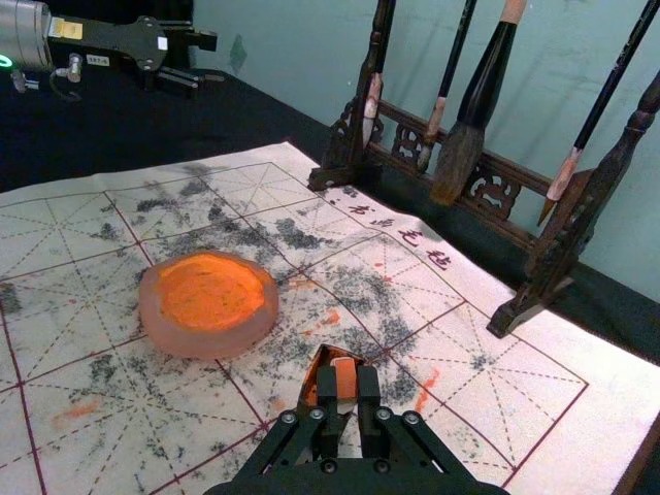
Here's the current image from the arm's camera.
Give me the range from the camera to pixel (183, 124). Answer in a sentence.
The camera is separated from pixel (183, 124) by 57.5 cm.
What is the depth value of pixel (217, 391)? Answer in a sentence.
The z-distance from the camera to pixel (217, 391) is 23.8 cm.
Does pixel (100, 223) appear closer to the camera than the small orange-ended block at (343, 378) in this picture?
No
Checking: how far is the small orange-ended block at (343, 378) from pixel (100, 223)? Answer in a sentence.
Measured in 3D, the distance from the small orange-ended block at (343, 378) to pixel (100, 223) is 29.8 cm.
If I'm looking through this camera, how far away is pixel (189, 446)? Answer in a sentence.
From where the picture was taken, pixel (189, 446) is about 20.9 cm away.
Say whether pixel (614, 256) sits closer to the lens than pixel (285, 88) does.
Yes
